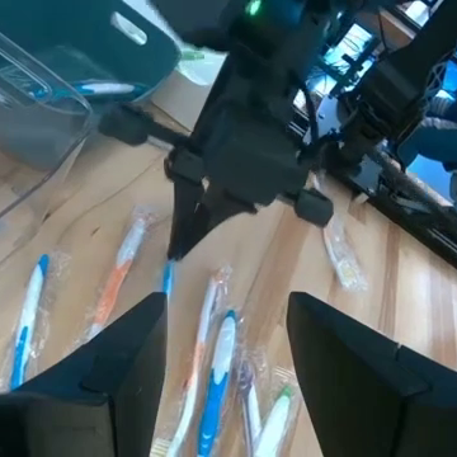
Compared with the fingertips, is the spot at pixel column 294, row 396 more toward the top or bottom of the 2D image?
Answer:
bottom
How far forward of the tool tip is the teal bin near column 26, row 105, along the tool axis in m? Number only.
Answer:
0.208
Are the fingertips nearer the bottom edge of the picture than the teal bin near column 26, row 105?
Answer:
yes
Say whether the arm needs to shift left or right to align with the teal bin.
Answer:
left
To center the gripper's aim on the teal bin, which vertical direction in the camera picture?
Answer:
up
